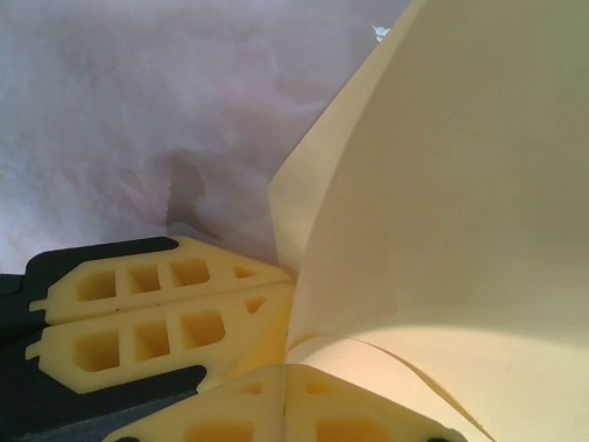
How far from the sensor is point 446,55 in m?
0.084

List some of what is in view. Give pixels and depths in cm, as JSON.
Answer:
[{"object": "paper", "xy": [493, 222], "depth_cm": 9.2}]

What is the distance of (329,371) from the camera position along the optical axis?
12.9 centimetres

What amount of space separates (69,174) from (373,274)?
0.125 metres

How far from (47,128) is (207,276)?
0.093 meters

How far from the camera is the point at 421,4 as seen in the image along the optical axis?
0.274ft

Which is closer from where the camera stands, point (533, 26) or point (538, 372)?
point (533, 26)

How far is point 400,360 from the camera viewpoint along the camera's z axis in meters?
0.119

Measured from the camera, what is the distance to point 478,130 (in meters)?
0.087

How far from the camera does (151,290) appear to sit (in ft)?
0.407

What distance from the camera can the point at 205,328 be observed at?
11.6cm

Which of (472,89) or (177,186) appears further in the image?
(177,186)

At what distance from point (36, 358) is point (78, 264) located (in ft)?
0.096

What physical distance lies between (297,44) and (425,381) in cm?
8.8

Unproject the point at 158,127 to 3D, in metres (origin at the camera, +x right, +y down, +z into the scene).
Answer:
(-0.041, -0.028, 0.135)

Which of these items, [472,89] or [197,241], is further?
[197,241]

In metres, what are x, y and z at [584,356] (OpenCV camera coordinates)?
(0.059, 0.028, 0.094)

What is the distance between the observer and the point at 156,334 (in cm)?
11.0
